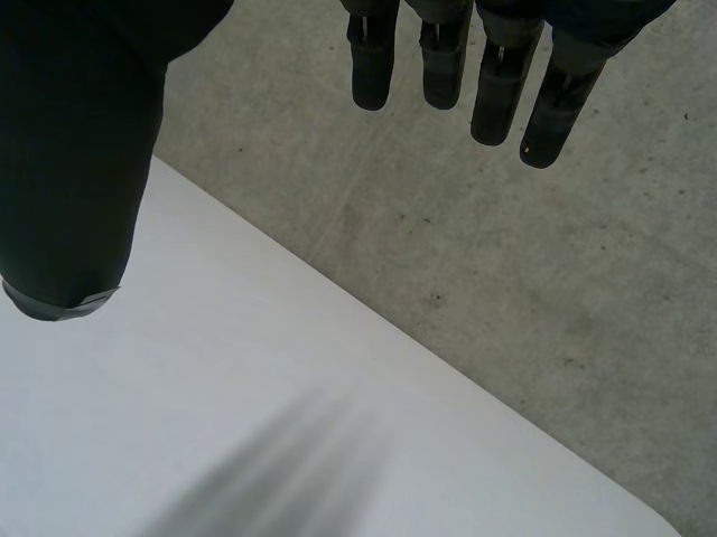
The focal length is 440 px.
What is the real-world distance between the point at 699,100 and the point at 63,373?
0.713 m

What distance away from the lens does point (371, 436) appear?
0.409m

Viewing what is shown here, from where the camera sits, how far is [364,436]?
15.90 inches

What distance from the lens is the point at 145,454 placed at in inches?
10.84

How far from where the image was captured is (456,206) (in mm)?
648

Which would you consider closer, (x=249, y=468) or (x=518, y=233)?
(x=249, y=468)

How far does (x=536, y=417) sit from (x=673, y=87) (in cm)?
47.1

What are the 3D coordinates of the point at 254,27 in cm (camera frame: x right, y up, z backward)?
(-16.7, 39.7, -73.2)

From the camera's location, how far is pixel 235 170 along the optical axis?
30.59 inches

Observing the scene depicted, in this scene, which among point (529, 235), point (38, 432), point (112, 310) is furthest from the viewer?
point (529, 235)

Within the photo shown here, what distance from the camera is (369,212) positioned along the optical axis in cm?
69.7

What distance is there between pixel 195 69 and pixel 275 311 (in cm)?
51.4

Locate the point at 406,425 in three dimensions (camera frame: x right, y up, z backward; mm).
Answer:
(53, -167, -457)

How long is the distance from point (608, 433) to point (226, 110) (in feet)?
2.571

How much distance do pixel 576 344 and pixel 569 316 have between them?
1.59 inches

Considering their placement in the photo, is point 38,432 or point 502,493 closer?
point 38,432

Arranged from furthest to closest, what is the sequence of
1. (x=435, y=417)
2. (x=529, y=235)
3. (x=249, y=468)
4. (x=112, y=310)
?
(x=529, y=235) > (x=435, y=417) > (x=112, y=310) > (x=249, y=468)

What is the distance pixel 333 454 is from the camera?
36.2 cm

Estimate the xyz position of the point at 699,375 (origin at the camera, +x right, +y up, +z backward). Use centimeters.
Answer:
(44.2, -14.2, -56.0)

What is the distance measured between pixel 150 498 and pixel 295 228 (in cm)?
53.2

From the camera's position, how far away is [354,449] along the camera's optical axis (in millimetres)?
382

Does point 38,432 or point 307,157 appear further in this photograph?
point 307,157

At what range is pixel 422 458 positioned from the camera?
1.386ft
